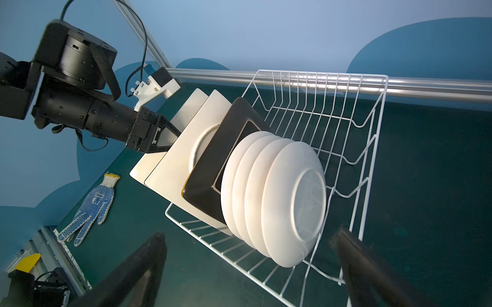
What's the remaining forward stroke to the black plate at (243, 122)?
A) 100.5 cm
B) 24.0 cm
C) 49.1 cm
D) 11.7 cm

B)

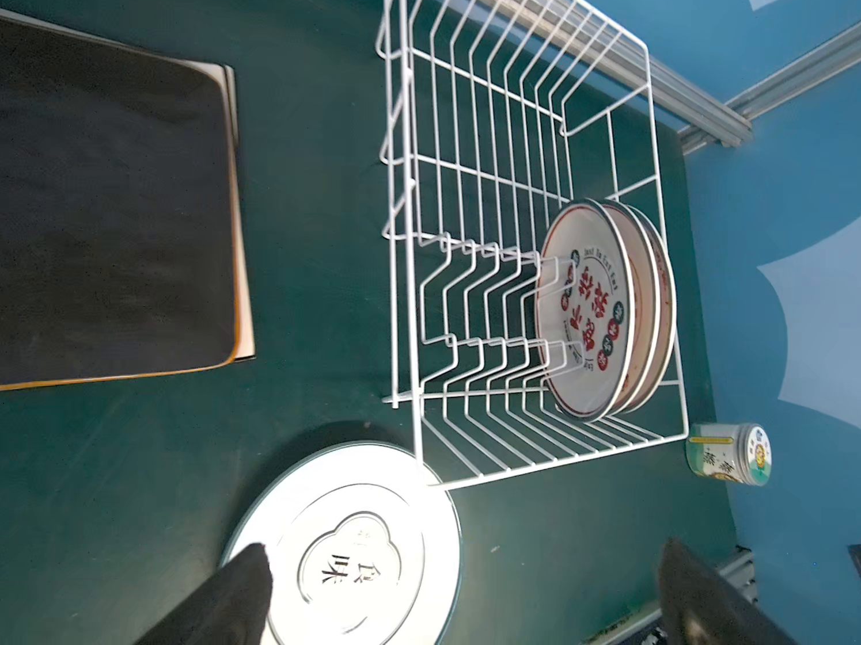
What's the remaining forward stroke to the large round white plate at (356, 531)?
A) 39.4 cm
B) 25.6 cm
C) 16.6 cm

C)

